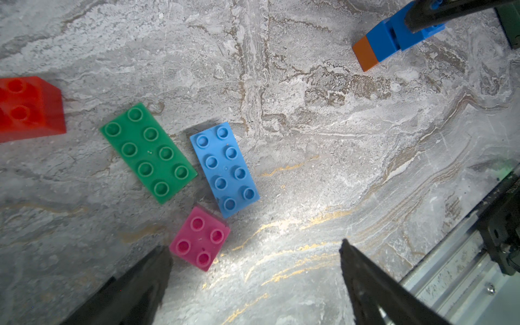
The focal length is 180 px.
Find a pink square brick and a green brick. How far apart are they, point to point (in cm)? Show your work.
Pink square brick: pixel (197, 243), depth: about 12.9 cm
Green brick: pixel (134, 133), depth: about 12.4 cm
Offset across the image: about 8.3 cm
Depth offset = 12.9 - 12.4 = 0.5 cm
Straight-line distance = sqrt(offset across the image^2 + depth offset^2) = sqrt(8.3^2 + 0.5^2) = 8.3 cm
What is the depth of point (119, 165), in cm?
13.8
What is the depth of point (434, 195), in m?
0.219
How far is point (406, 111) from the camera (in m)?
0.221
